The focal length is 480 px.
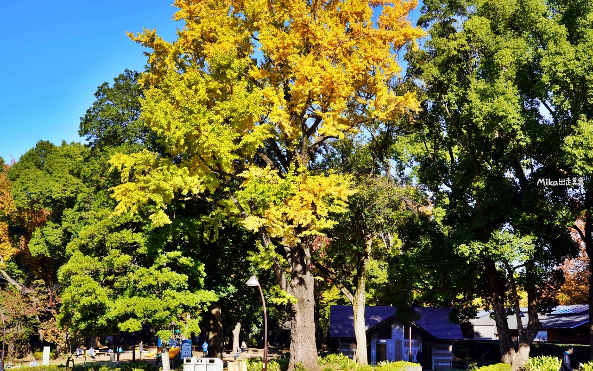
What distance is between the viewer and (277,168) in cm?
2300

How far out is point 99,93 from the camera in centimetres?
2758

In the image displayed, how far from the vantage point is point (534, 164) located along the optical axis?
814 inches

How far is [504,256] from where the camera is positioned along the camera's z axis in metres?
18.4

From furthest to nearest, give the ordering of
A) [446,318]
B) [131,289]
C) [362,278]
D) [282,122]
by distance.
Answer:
[446,318]
[362,278]
[131,289]
[282,122]

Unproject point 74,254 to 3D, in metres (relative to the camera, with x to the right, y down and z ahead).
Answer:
(-10.28, 3.21, 22.34)

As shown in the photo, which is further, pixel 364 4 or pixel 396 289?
pixel 396 289

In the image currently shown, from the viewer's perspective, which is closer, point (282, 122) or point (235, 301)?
point (282, 122)

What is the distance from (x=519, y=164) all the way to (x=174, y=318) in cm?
1621

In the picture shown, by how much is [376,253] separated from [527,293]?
8.61 metres

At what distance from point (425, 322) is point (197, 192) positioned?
776 inches

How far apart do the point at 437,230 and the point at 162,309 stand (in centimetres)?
1292

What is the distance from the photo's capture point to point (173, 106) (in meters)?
17.5

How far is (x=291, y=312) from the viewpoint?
18.8 metres

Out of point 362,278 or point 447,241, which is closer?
point 447,241

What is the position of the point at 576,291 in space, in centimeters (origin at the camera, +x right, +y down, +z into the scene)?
(2055, 782, 3541)

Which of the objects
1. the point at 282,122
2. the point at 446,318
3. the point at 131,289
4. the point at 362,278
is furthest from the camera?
the point at 446,318

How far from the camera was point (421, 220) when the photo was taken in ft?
74.3

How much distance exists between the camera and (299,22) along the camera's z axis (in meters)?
18.3

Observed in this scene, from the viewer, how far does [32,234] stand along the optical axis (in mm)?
31578

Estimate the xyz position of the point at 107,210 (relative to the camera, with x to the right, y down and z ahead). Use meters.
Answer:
(-9.12, 1.22, 23.27)

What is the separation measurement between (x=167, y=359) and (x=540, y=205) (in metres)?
17.1

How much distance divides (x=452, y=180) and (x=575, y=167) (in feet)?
23.6
